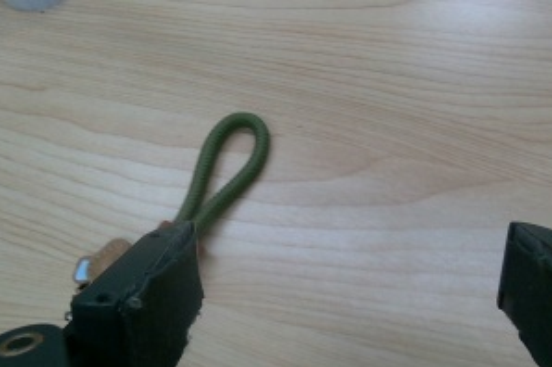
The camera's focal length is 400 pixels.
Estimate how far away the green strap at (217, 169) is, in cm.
18.9
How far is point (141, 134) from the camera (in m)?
0.205
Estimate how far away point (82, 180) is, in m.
0.199
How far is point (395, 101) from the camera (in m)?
0.198
